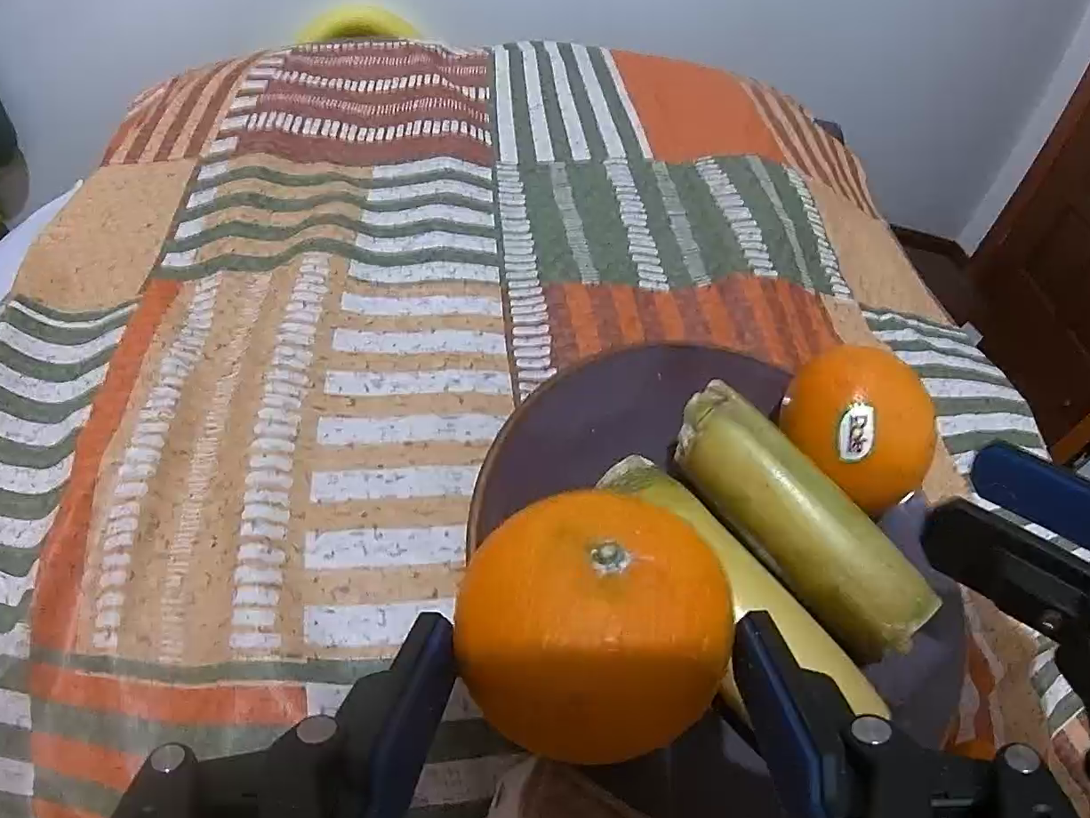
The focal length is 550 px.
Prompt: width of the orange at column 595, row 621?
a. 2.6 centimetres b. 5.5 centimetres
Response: b

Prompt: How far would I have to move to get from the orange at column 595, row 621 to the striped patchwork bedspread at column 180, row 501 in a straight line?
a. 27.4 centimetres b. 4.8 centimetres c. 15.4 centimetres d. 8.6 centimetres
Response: c

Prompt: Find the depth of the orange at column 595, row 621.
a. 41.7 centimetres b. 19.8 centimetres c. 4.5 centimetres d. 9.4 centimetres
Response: d

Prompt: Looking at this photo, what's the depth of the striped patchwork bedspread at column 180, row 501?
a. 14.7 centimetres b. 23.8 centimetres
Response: a

